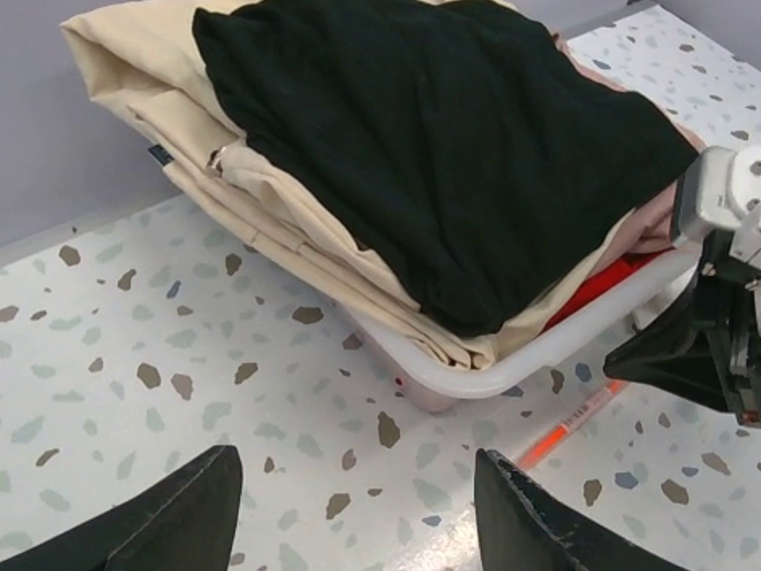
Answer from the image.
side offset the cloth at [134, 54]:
left by 0.135 m
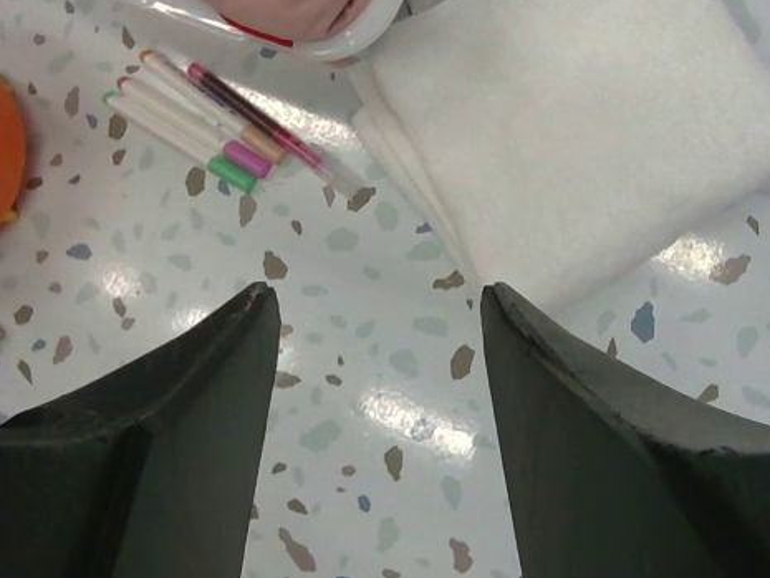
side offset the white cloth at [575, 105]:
right by 0.102 m
